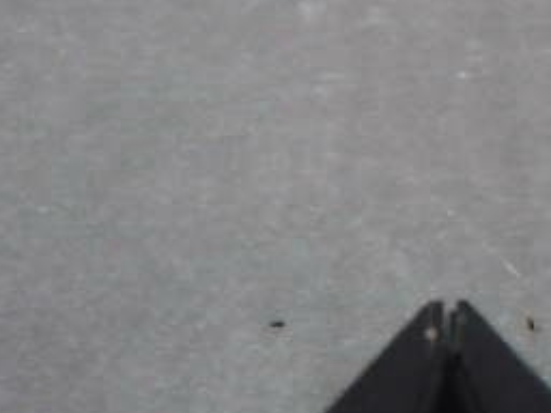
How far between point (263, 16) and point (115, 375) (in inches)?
7.90

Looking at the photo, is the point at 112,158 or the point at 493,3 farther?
the point at 493,3

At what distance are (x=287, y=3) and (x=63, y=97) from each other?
107 millimetres

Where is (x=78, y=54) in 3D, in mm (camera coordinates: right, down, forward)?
(-79, -62, 416)

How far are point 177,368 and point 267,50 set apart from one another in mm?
169

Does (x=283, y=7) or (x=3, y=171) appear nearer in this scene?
(x=3, y=171)

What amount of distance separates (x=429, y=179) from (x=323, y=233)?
1.67 inches

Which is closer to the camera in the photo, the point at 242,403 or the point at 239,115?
the point at 242,403

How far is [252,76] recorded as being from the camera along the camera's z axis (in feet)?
1.281

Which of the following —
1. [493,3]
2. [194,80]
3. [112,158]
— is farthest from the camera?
[493,3]

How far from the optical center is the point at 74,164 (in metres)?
0.356

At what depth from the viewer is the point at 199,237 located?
318 mm

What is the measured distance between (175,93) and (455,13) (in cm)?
12.5

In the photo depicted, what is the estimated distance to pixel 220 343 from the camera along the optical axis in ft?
0.925

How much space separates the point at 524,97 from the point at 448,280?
103 millimetres

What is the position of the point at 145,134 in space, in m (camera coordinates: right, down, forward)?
(-0.046, -0.026, 0.367)

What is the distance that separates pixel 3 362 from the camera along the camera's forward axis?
0.287m

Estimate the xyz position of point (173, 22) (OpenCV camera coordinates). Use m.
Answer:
(-0.044, -0.079, 0.431)

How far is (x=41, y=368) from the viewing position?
0.283 m

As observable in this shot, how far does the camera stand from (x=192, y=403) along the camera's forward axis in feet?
0.875

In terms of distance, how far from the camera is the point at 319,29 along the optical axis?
415 millimetres

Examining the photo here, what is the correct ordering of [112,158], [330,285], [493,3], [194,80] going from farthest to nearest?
[493,3]
[194,80]
[112,158]
[330,285]

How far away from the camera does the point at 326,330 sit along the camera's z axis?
0.280 metres
